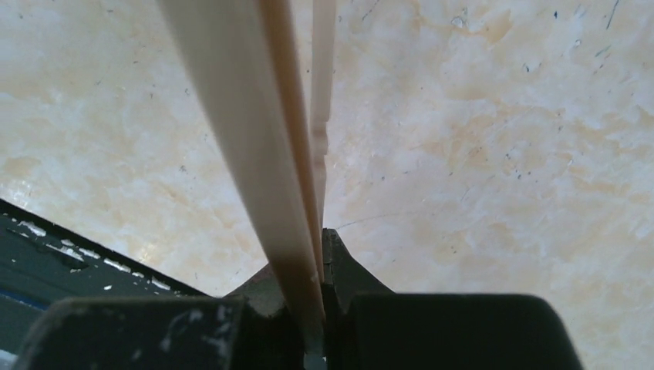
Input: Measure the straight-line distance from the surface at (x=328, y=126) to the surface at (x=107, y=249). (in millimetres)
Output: Approximately 186 mm.
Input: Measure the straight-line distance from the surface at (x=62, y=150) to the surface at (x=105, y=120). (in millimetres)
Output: Approximately 36 mm.
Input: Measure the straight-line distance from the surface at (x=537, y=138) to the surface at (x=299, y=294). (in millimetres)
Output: Approximately 235 mm.
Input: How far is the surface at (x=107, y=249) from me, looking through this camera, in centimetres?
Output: Roughly 24.5 cm from the viewpoint.
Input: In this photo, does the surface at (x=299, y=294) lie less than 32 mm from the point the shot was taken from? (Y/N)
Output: N
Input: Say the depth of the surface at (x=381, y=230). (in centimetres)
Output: That's 25.7 cm.
